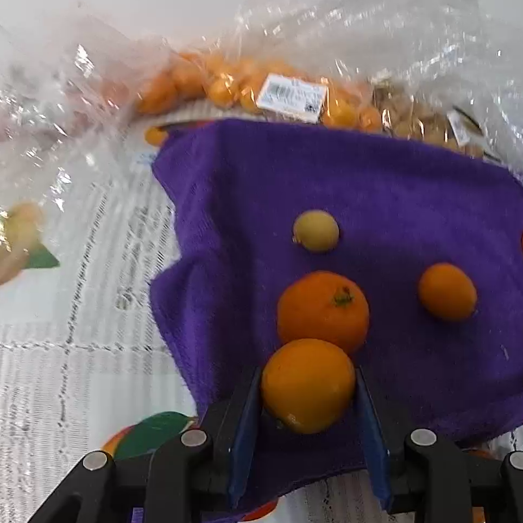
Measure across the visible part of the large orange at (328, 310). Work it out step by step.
Physical size ≈ 4.1 cm
Opposite edges: (278, 302), (368, 317)
Apparent size = √((368 - 278)² + (317 - 302)²) = 91 px
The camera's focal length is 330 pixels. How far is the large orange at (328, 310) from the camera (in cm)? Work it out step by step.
Depth = focal length × physical size / apparent size = 330 × 4.1 / 91 = 14.9 cm
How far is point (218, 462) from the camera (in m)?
0.072
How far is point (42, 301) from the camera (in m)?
0.142
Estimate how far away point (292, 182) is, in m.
0.221
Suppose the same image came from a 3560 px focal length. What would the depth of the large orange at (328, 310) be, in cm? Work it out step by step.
Depth = focal length × physical size / apparent size = 3560 × 4.1 / 91 = 160.4 cm
